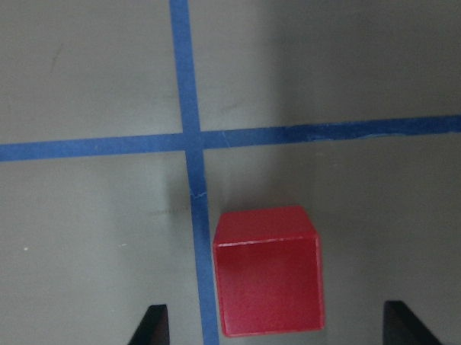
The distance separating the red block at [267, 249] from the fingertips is 1 inch.
